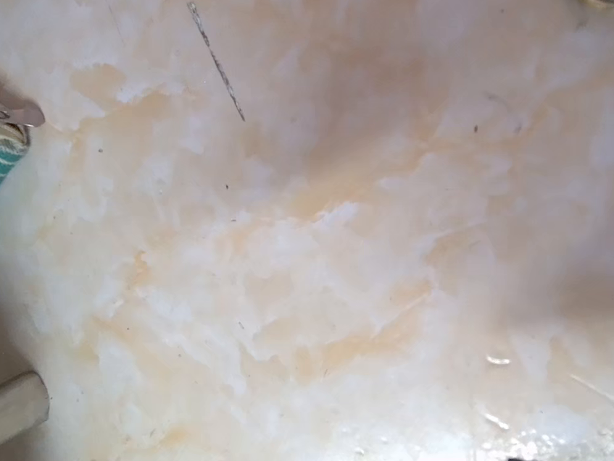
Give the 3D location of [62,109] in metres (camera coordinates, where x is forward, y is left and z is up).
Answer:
(0.186, 0.106, 0.048)

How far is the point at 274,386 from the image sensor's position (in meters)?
0.163

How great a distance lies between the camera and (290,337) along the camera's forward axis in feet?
0.515

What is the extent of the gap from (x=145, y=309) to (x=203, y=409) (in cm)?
4.8

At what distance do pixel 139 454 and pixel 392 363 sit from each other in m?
0.139

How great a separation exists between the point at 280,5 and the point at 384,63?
0.040 metres

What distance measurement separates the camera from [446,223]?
13.0 centimetres

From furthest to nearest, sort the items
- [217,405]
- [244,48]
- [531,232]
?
[217,405] → [244,48] → [531,232]

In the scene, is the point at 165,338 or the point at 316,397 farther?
the point at 165,338

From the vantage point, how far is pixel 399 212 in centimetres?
13.5

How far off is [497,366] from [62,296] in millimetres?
196

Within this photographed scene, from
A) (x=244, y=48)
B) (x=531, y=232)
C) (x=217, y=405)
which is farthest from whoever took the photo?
(x=217, y=405)

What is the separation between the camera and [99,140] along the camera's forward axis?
18.0 cm

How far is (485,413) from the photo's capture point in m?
0.132

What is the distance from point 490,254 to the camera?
0.126 metres

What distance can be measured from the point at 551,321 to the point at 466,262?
0.095 feet

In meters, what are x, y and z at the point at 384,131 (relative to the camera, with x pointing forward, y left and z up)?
(0.134, -0.025, 0.029)

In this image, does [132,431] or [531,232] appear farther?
[132,431]

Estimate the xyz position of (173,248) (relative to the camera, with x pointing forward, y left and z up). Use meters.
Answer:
(0.173, 0.055, -0.007)

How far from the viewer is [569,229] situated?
0.118 meters

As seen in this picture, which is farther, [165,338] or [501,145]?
[165,338]

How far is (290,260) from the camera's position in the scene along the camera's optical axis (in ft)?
0.501
